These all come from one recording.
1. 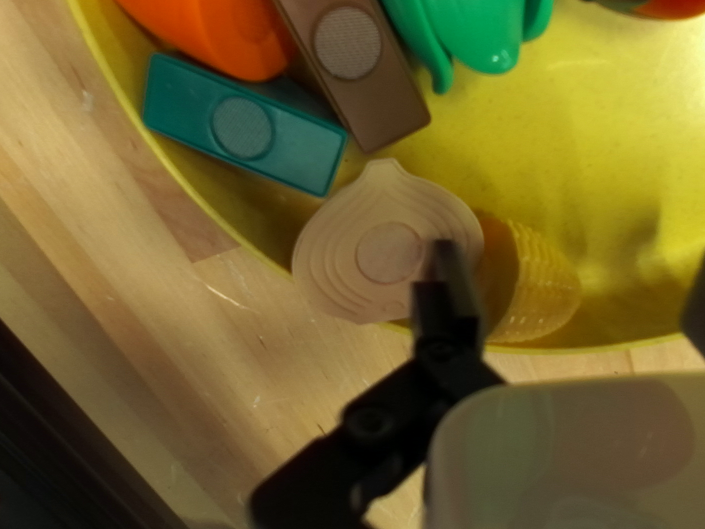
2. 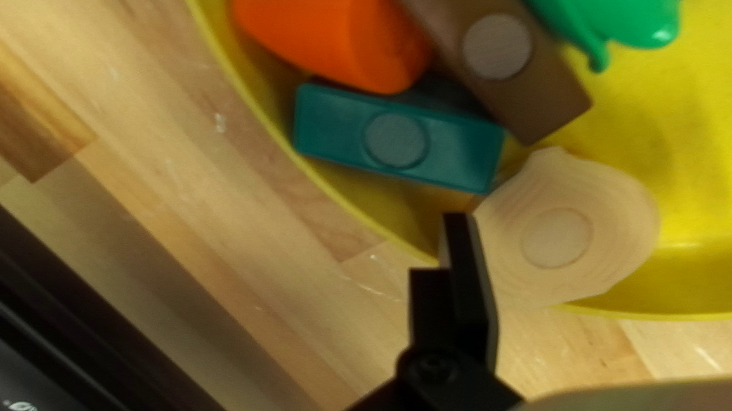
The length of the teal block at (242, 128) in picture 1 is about 5.0 cm.
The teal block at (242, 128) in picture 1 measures 2.1 cm across.
